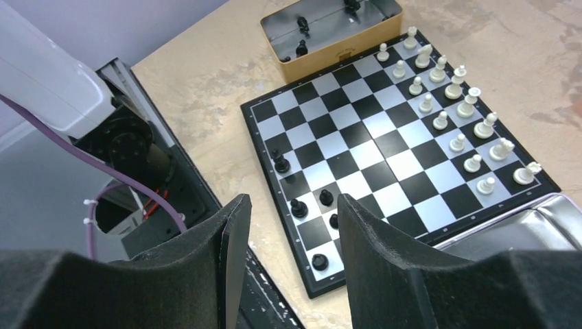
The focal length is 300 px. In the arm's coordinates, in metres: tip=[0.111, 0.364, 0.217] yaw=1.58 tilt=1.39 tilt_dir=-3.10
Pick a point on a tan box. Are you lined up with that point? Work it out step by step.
Tan box: at (377, 27)
Spot straight below the gripper: (332, 267)
Error right in the image ~ 0.085 m
Error up in the image ~ 0.308 m
Image right, in the arm's axes = (cos(yaw), sin(yaw)) = (cos(1.58), sin(1.58)) = (-0.009, 1.000)
Image up, in the arm's axes = (-sin(yaw), cos(yaw)) = (-1.000, -0.009)
Move = error right * image right + error up * image up = 0.085 * (-0.009, 1.000) + 0.308 * (-1.000, -0.009) = (-0.309, 0.082) m
New position = tip + move = (0.111, 0.364) + (-0.309, 0.082) = (-0.198, 0.446) m
Distance to move = sqrt((-0.309)**2 + 0.082**2) = 0.320 m
Lined up (within 0.02 m)? 0.320 >= 0.02, so no
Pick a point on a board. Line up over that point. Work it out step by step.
Board: at (364, 149)
Spot straight below the gripper: (332, 267)
Error right in the image ~ 0.048 m
Error up in the image ~ 0.138 m
Image right, in the arm's axes = (cos(yaw), sin(yaw)) = (cos(1.58), sin(1.58)) = (-0.009, 1.000)
Image up, in the arm's axes = (-sin(yaw), cos(yaw)) = (-1.000, -0.009)
Move = error right * image right + error up * image up = 0.048 * (-0.009, 1.000) + 0.138 * (-1.000, -0.009) = (-0.138, 0.047) m
New position = tip + move = (0.111, 0.364) + (-0.138, 0.047) = (-0.027, 0.411) m
Distance to move = sqrt((-0.138)**2 + 0.047**2) = 0.146 m
Lined up to begin with (within 0.02 m)? 0.146 >= 0.02, so no
